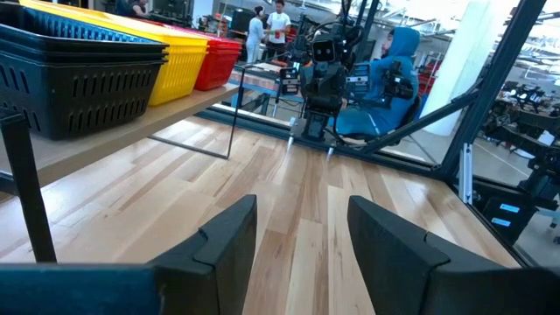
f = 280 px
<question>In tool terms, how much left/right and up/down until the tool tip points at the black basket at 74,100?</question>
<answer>13.6 centimetres to the left, 3.1 centimetres up</answer>
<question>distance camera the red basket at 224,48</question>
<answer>~40.6 centimetres</answer>
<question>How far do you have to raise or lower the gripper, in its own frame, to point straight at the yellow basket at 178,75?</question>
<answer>3.7 centimetres up</answer>
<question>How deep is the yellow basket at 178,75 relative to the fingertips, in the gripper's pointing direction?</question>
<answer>~23.0 centimetres</answer>
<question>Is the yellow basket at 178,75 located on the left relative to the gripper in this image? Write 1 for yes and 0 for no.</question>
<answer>1</answer>
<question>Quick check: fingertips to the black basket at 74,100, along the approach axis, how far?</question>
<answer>~7.5 centimetres</answer>
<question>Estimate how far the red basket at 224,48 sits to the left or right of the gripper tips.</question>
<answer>9.4 centimetres to the left</answer>
